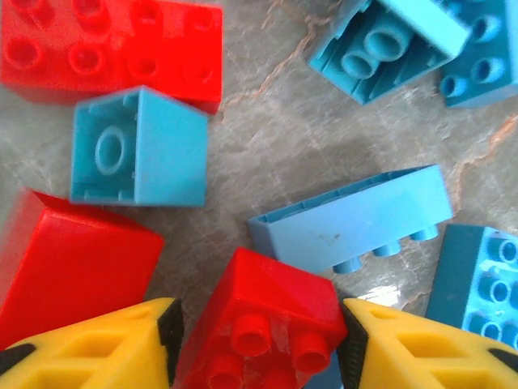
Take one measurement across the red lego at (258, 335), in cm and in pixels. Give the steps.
Actual size ≈ 3.6 cm
Endpoints: (203, 315), (329, 362)
Size in the image = √((329 - 203)² + (362 - 315)²) = 134 px
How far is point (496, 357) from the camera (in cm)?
5.9
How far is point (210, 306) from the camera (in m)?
0.09
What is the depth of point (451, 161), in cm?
14.6
